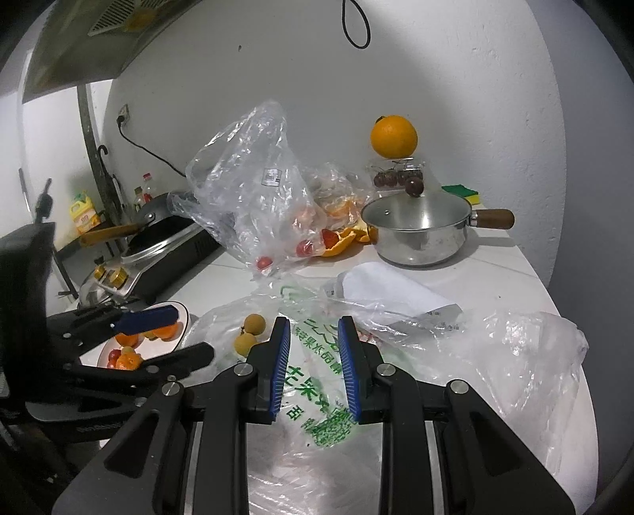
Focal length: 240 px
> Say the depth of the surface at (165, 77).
Roughly 23 in
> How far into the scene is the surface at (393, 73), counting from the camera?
Roughly 17 in
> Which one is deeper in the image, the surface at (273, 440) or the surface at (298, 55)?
The surface at (298, 55)
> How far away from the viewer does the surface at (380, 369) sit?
Roughly 3 in
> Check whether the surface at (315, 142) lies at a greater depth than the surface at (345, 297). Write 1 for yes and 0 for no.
1
